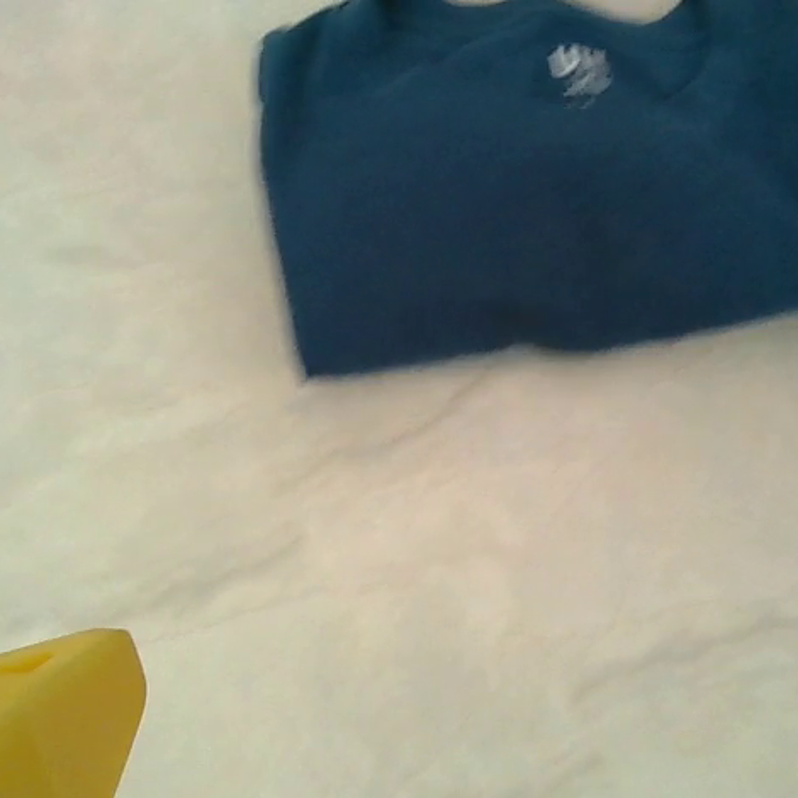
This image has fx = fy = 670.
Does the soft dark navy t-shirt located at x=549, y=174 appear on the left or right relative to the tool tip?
right
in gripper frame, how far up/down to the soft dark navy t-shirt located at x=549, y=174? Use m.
up: 0.042 meters
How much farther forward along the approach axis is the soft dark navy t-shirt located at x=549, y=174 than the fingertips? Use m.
0.191 meters
